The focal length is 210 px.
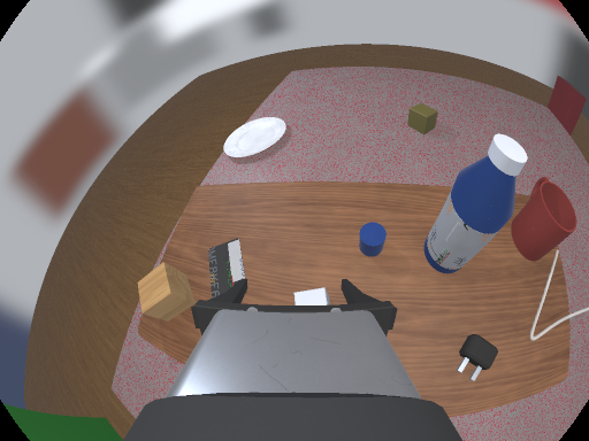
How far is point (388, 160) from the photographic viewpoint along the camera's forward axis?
31.9cm

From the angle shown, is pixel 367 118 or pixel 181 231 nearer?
pixel 181 231

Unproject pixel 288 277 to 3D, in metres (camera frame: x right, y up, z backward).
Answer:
(-0.008, -0.069, -0.255)

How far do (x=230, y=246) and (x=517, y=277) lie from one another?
408mm

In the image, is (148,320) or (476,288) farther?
(148,320)

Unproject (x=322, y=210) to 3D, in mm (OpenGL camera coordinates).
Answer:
(39, 14, -296)

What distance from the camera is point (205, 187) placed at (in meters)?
0.394

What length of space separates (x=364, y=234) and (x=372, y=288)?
6.2 centimetres

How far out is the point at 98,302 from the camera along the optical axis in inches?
45.36

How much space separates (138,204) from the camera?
1.653 m

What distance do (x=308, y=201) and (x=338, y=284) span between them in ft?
0.425

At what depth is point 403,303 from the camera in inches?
7.98

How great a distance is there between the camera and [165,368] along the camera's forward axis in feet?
0.707

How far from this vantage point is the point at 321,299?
188 millimetres

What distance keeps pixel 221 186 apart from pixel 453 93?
63.9 centimetres

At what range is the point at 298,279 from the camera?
0.251 metres

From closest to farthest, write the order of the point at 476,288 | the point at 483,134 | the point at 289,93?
the point at 476,288, the point at 483,134, the point at 289,93
